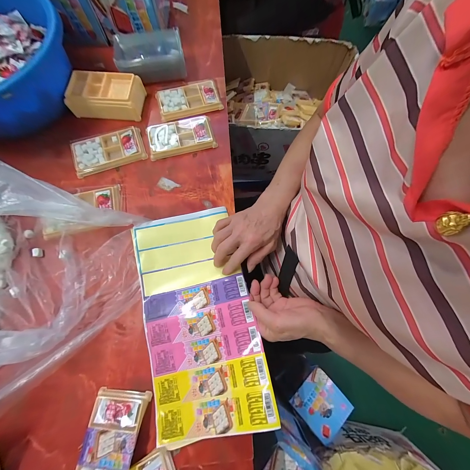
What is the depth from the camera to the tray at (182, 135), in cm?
42.1
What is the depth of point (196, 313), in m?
0.30
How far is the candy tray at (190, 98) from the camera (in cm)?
45.1
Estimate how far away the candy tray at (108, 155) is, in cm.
41.3
